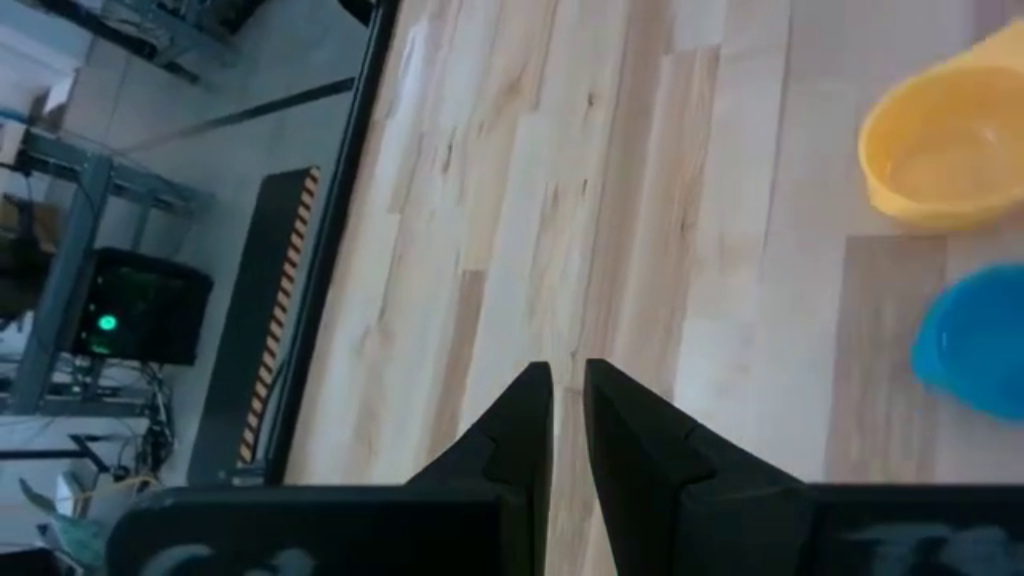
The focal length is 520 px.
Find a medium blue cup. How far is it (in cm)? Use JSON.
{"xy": [968, 346], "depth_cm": 23.0}
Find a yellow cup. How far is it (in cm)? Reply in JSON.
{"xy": [940, 146], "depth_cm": 27.8}
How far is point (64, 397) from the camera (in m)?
2.535
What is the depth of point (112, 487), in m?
2.744
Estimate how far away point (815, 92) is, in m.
0.327
